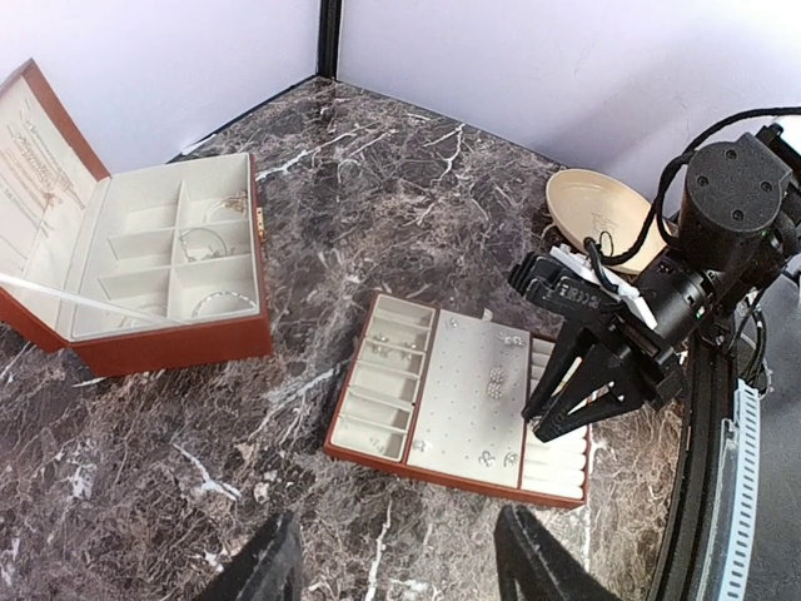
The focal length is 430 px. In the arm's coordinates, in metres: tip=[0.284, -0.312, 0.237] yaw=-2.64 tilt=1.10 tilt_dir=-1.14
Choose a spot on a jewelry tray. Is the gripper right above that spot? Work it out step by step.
Jewelry tray: pixel (441, 382)
Spot straight below the gripper: (358, 574)
Gap right in the image: about 0.063 m
Gap up in the image: about 0.150 m
Image right, in the arm's axes = (cos(yaw), sin(yaw)) = (cos(-2.64), sin(-2.64)) = (-0.877, -0.481)
Image up, in the arm's axes = (-sin(yaw), cos(yaw)) = (0.481, -0.877)
Move = gap right * image right + gap up * image up = 0.063 * (-0.877, -0.481) + 0.150 * (0.481, -0.877) = (0.017, -0.162) m
Goal = tip + move = (0.284, -0.312) + (0.017, -0.162) = (0.301, -0.474) m
Distance to move = sqrt(0.017^2 + (-0.162)^2) = 0.163 m
Lined up (within 0.02 m)? 0.163 >= 0.02, so no
